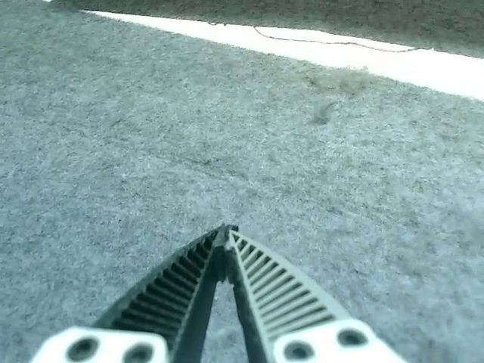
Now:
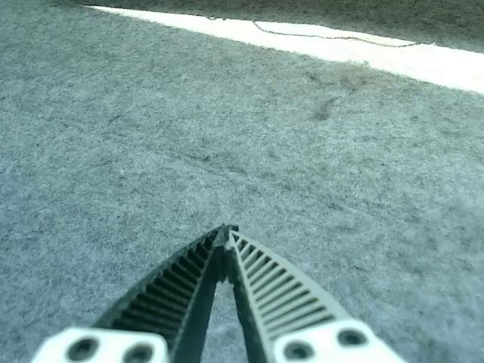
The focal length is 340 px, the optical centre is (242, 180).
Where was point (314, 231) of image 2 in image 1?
[314, 234]
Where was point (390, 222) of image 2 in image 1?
[389, 226]
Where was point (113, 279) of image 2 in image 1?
[115, 282]
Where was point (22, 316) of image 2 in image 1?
[24, 319]
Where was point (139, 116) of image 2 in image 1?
[140, 120]
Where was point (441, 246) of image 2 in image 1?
[439, 250]
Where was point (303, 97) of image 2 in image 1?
[303, 101]
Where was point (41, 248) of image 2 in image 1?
[44, 251]
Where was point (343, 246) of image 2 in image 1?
[343, 250]
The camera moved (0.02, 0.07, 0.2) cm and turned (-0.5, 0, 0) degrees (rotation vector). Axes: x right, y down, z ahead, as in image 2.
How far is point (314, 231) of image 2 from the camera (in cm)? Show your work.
Match in image 1: (314, 234)
Lens distortion: small
With the camera's turn undone = (314, 234) rotated by (0.5, 0, 0) degrees = (314, 231)
Shift in x = 314 − 314 = 0 px, too small to triangulate
Depth by eye ≈ 20.8 cm
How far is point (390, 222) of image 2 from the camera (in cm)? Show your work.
Match in image 1: (389, 226)
Lens distortion: small
With the camera's turn undone = (389, 226) rotated by (0.5, 0, 0) degrees = (389, 223)
Shift in x = 389 − 390 = -1 px, too small to triangulate
Depth by eye ≈ 20.8 cm
